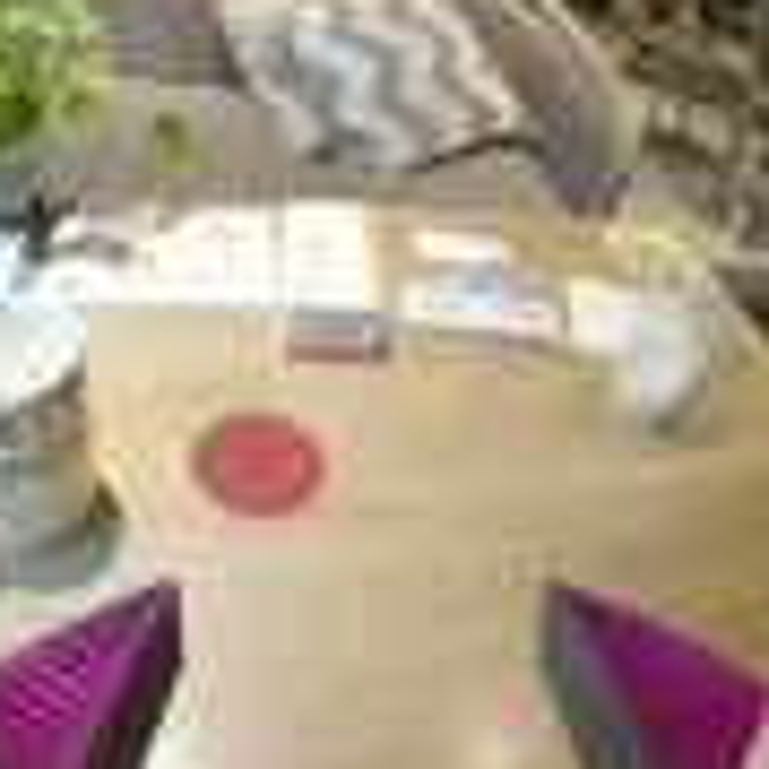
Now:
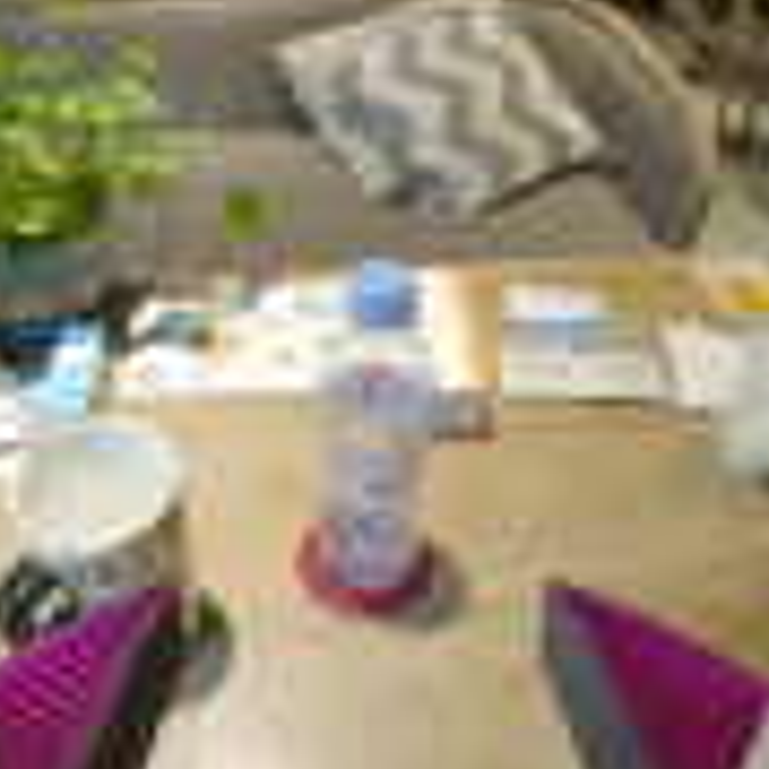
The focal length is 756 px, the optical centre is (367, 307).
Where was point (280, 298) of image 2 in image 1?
[197, 223]
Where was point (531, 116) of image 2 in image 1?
[460, 88]
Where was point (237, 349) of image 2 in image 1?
[151, 265]
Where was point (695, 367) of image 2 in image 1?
[592, 315]
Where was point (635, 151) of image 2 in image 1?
[558, 128]
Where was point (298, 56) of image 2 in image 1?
[238, 12]
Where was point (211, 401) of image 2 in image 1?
[122, 308]
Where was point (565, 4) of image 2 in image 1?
out of view
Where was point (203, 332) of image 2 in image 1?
[120, 247]
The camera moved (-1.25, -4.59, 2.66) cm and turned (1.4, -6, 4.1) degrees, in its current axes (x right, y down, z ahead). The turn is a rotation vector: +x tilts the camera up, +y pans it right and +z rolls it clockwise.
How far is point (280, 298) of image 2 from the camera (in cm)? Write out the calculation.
In image 1: (197, 223)
Lens distortion: small
Corrected for the turn = (197, 223) rotated by (-1.4, 6, -4.1) degrees = (274, 252)
Parallax in y = 252 - 298 = -46 px
Pixels from centre = 252 - 307 = -55 px
Depth = (focal length * move down - pixels from centre * move ahead) / parallax = (756 * (-4.59) - (-55) * 2.66) / (-46) = (-3470.04 - (-146.3)) / (-46) = -3323.74 / (-46) = 72.3 cm
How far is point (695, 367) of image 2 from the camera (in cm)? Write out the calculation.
In image 1: (592, 315)
Lens distortion: too large to triangulate
Depth ~ 63.4 cm
